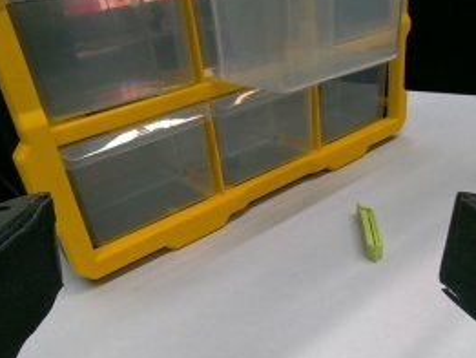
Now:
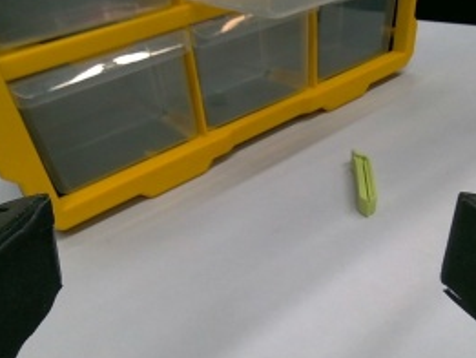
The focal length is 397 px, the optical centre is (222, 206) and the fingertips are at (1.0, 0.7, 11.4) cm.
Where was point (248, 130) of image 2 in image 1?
[261, 188]
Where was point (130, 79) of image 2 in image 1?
[155, 145]
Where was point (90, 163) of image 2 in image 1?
[121, 218]
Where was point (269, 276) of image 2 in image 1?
[287, 317]
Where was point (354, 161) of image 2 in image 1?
[360, 213]
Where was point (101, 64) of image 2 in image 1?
[135, 132]
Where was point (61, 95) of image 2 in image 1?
[101, 158]
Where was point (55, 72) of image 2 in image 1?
[97, 138]
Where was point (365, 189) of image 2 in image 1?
[371, 237]
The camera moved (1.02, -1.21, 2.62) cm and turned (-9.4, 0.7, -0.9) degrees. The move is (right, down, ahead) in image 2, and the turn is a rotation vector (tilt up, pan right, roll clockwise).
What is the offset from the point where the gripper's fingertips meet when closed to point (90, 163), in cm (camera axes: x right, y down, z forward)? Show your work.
Same point in image 1: (121, 218)
Lens distortion: small
With the camera's turn undone = (121, 218) rotated by (9.4, -0.7, 0.9) degrees = (115, 151)
Parallax in x = 115 − 90 = 25 px
Pixels from centre = 115 − 222 = -107 px
Depth = (focal length × move right − pixels from centre × move ahead) / parallax = (397 × 1.02 − (-107) × 2.62) / 25 = (404.94 − (-280.34)) / 25 = 685.28 / 25 = 27.4 cm
Right of the camera = (x − centre x) × depth / focal length = (90 − 222) × 27.4 / 397 = -9.1 cm
Down from the camera = (y − centre y) × depth / focal length = (163 − 206) × 27.4 / 397 = -3.0 cm
Offset = (right, down, depth) − fingertips = (-9.1, -3.0, 27.4) − (1.0, 0.7, 11.4) = (-10.1, -3.7, 16.0) cm
Would the fingertips close on that exact spot? no
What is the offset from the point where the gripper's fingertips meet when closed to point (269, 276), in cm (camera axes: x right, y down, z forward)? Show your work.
Same point in image 1: (287, 317)
Lens distortion: small
With the camera's turn undone = (287, 317) rotated by (9.4, -0.7, 0.9) degrees = (279, 250)
Parallax in y = 250 − 276 = -26 px
Pixels from centre = 250 − 206 = 44 px
Depth = (focal length × move down − pixels from centre × move ahead) / parallax = (397 × (-1.21) − 44 × 2.62) / (-26) = (-480.37 − 115.28) / (-26) = -595.65 / (-26) = 22.9 cm
Right of the camera = (x − centre x) × depth / focal length = (269 − 222) × 22.9 / 397 = 2.7 cm
Down from the camera = (y − centre y) × depth / focal length = (276 − 206) × 22.9 / 397 = 4.0 cm
Offset = (right, down, depth) − fingertips = (2.7, 4.0, 22.9) − (1.0, 0.7, 11.4) = (1.7, 3.3, 11.5) cm
Would the fingertips close on that exact spot? no
